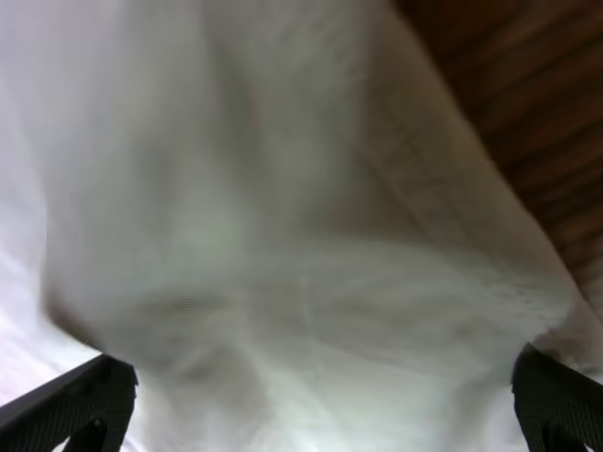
Input: Tell me the distance from the camera to the spot at x=47, y=354. In cm, please. Digits only.
Output: 13.1
Input: Quick one: the cloth at x=303, y=289 nearer the lens than the spot at x=243, y=45? Yes or no?
Output: no
Input: i need the depth for the spot at x=248, y=200
In cm, please. Digits only.
Output: 8.4
